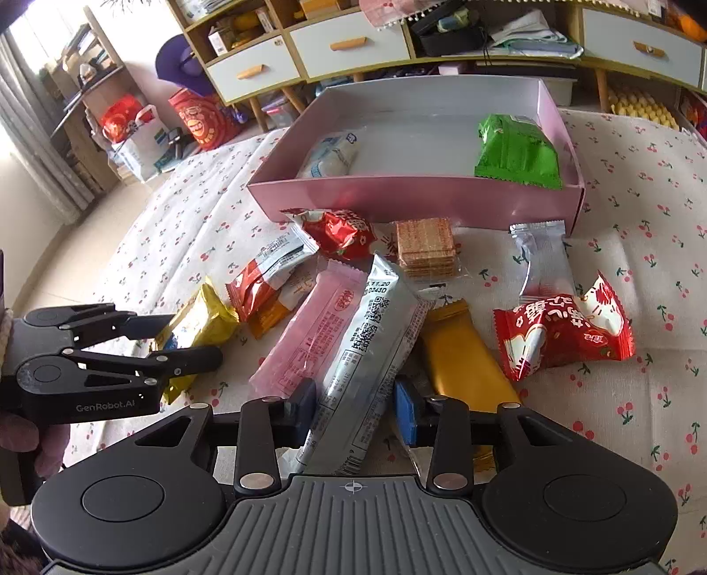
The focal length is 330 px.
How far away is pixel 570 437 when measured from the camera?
0.208 feet

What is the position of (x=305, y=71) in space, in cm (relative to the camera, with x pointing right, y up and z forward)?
(-16.4, 76.4, 87.8)

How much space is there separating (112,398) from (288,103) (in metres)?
1.228

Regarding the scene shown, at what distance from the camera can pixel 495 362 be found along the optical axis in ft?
0.478

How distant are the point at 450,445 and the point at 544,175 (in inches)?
6.49

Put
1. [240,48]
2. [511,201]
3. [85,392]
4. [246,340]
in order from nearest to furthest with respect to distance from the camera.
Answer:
[85,392] → [511,201] → [246,340] → [240,48]

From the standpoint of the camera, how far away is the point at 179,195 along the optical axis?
0.386m

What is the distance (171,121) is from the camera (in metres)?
1.311

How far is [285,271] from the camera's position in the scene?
202 millimetres

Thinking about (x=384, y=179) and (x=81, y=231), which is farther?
(x=81, y=231)

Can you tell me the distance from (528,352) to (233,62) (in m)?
1.243

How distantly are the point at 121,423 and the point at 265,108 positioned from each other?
3.995ft

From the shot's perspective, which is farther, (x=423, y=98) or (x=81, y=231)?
(x=81, y=231)

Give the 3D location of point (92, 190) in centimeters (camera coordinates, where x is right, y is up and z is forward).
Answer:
(-184.6, 80.1, 167.1)

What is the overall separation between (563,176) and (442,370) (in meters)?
0.174

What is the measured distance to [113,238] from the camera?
1256 mm

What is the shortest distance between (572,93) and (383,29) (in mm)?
651

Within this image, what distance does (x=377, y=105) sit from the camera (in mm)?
323

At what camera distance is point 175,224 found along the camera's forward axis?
344 millimetres

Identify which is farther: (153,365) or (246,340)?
(246,340)

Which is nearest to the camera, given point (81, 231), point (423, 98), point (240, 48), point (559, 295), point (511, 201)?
point (559, 295)

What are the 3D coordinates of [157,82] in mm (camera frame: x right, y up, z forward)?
(-1025, 1152, 1191)

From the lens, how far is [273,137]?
37.8cm
